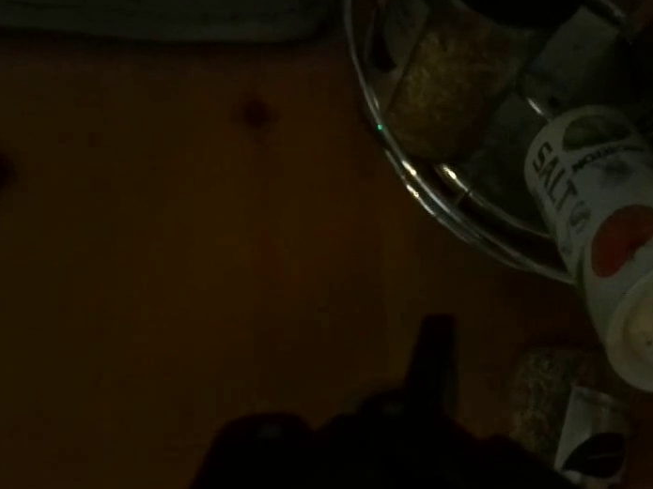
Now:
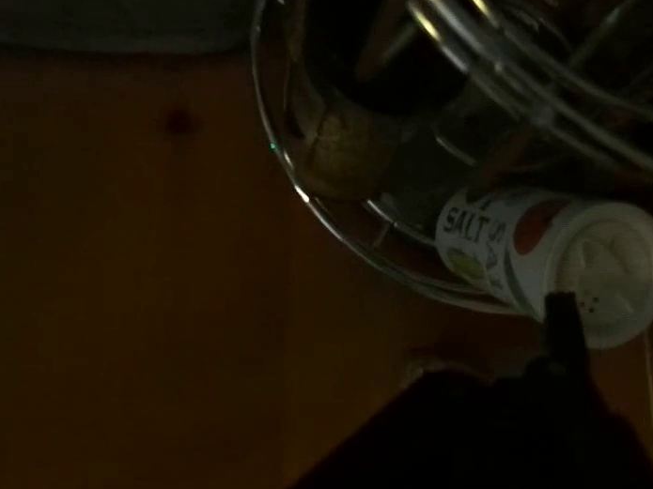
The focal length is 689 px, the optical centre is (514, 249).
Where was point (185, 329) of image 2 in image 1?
[279, 332]
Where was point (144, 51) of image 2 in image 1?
[216, 40]
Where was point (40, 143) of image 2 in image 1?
[114, 138]
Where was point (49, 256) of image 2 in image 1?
[130, 258]
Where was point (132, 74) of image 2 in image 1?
[204, 66]
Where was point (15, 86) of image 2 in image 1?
[84, 80]
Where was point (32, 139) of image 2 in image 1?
[105, 135]
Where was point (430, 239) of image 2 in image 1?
[529, 224]
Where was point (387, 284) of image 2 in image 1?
[483, 277]
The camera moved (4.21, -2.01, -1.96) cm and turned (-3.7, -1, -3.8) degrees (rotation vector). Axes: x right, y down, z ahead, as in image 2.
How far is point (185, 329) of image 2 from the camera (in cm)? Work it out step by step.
Match in image 1: (279, 332)
Lens distortion: small
Corrected for the turn = (279, 332) rotated by (3.7, 1, 3.8) degrees = (290, 272)
Shift in x = 290 - 185 = 105 px
Pixels from centre = 290 - 514 = -224 px
Depth = (focal length · move right - pixels from centre · move ahead) / shift = (689 · 4.21 - (-224) · (-1.96)) / 105 = (2900.69 - 439.04) / 105 = 2461.65 / 105 = 23.4 cm
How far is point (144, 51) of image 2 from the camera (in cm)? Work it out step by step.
Match in image 1: (216, 40)
Lens distortion: small
Corrected for the turn = (216, 40) rotated by (3.7, 1, 3.8) degrees = (240, -27)
Shift in x = 240 - 144 = 96 px
Pixels from centre = 240 - 514 = -274 px
Depth = (focal length · move right - pixels from centre · move ahead) / shift = (689 · 4.21 - (-274) · (-1.96)) / 96 = (2900.69 - 537.04) / 96 = 2363.65 / 96 = 24.6 cm
